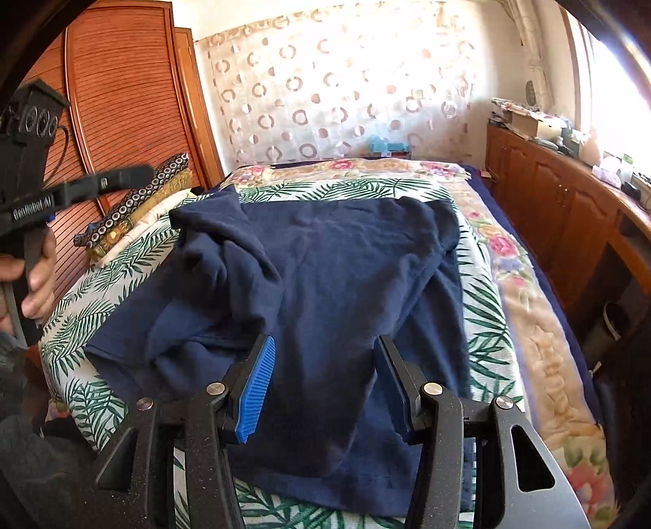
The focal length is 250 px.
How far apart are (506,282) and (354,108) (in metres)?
1.772

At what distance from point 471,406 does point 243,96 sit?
2369 mm

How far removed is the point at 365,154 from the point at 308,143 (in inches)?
19.10

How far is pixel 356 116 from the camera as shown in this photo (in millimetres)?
1677

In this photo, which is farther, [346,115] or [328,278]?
[346,115]

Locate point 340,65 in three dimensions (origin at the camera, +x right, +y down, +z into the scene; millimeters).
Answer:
(115, -1596, 1408)

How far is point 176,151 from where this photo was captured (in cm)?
107.0

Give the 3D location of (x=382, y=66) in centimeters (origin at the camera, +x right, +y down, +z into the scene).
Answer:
(42.0, -156.1, 135.1)

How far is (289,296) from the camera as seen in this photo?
16.9 centimetres

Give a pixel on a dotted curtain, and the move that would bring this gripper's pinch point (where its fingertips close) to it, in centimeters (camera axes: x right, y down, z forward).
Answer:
(338, 90), offset (9.7, -147.5, 142.5)

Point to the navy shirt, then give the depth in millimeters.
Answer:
(326, 277), 179 millimeters

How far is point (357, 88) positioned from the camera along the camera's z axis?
4.989ft

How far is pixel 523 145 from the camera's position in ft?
3.276

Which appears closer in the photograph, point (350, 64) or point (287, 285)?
point (287, 285)

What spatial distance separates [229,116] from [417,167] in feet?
5.609

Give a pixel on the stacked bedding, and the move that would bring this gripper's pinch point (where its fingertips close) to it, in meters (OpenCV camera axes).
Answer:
(138, 212), offset (-0.394, -0.173, 0.283)

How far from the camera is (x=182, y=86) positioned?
0.928 m

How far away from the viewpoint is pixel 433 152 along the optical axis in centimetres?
167.7

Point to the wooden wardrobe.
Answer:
(122,90)

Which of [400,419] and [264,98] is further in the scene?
[264,98]

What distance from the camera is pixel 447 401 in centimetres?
6.5
